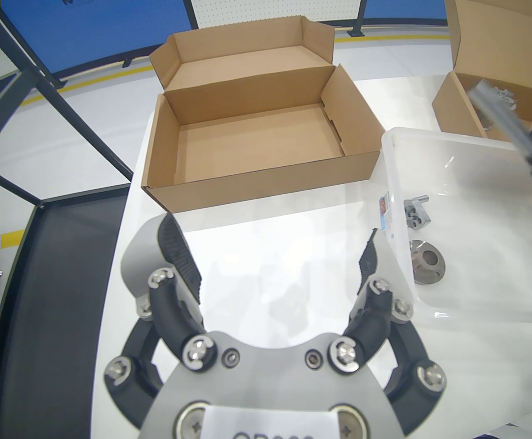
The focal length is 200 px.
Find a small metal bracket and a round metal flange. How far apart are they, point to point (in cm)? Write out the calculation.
Small metal bracket: at (418, 218), depth ≈ 25.8 cm
Round metal flange: at (427, 260), depth ≈ 23.7 cm
Difference in the image plane ≈ 5.1 cm
Depth difference = 25.8 - 23.7 = 2.1 cm
Straight-line distance = √(difference in the image plane² + depth difference²) = √(5.1² + 2.1²) = 5.5 cm
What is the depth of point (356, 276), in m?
0.243
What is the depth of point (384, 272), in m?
0.091
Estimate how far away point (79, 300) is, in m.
0.439
